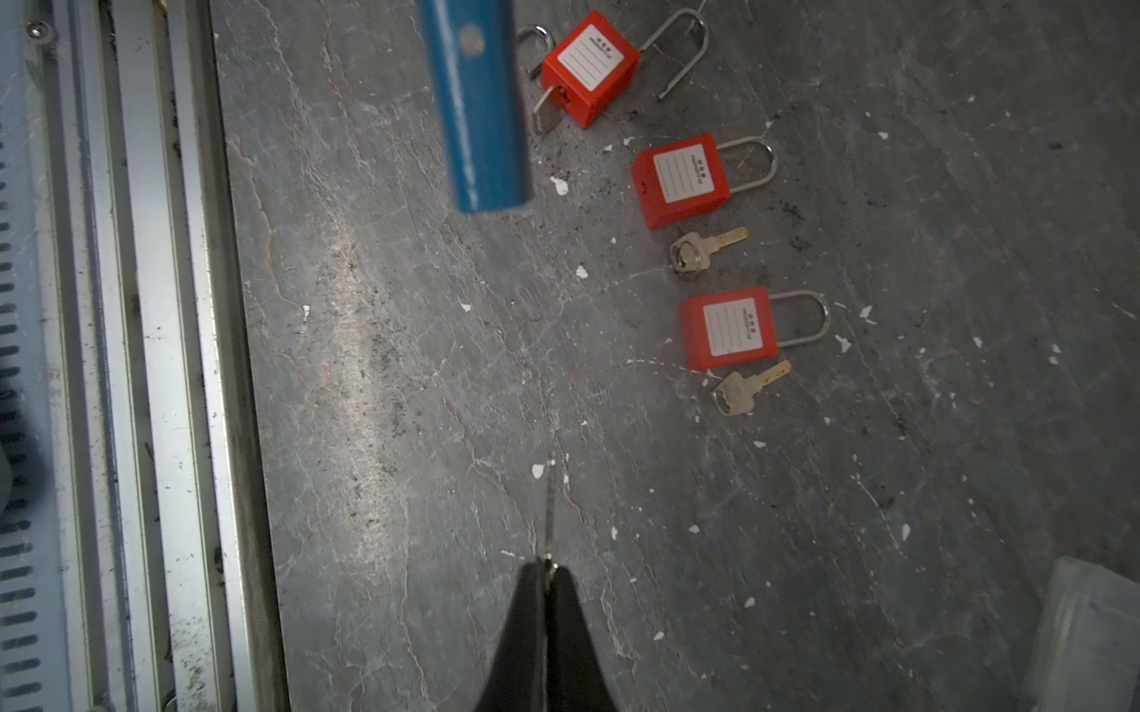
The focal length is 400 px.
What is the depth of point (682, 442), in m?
0.239
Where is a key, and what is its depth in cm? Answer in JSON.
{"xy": [738, 389], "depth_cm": 24.1}
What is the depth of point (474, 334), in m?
0.235
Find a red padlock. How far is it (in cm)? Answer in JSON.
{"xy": [683, 186], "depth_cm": 23.0}
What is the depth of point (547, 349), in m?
0.237
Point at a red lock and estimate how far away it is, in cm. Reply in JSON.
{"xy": [591, 65], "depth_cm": 23.2}
